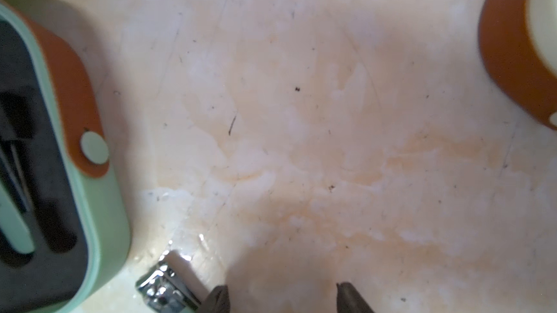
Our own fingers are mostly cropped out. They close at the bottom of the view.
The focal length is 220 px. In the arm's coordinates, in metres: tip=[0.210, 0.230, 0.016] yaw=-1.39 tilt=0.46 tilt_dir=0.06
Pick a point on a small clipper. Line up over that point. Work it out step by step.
Small clipper: pixel (170, 298)
Where the gripper would land: (278, 294)
Error right in the image ≈ -0.048 m
Error up in the image ≈ 0.003 m
Image right, in the arm's axes = (cos(yaw), sin(yaw)) = (cos(-1.39), sin(-1.39)) = (0.180, -0.984)
Image up, in the arm's axes = (-sin(yaw), cos(yaw)) = (0.984, 0.180)
Move = error right × image right + error up × image up = -0.048 × (0.180, -0.984) + 0.003 × (0.984, 0.180) = (-0.006, 0.048) m
New position = tip + move = (0.210, 0.230) + (-0.006, 0.048) = (0.204, 0.278) m
Distance to move = √((-0.006)² + 0.048²) = 0.048 m
Lined up before moving (within 0.02 m)? 0.048 ≥ 0.02, so no
